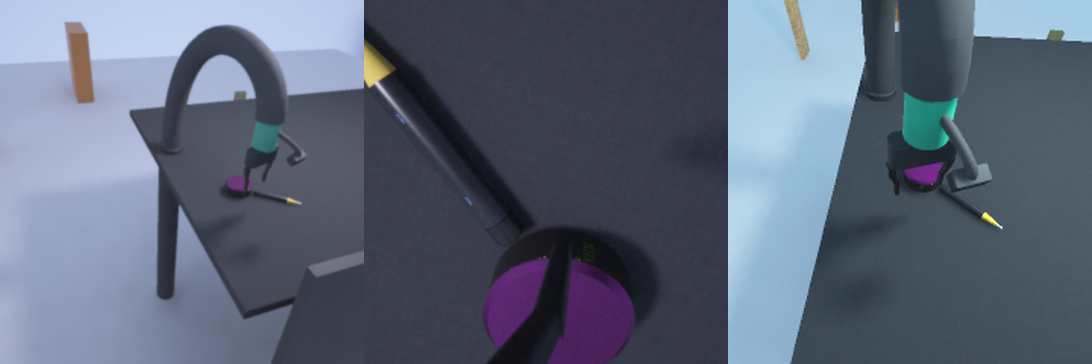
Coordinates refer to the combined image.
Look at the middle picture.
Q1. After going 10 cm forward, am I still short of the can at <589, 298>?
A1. no

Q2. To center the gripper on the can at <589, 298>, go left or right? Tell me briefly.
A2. Should be left.

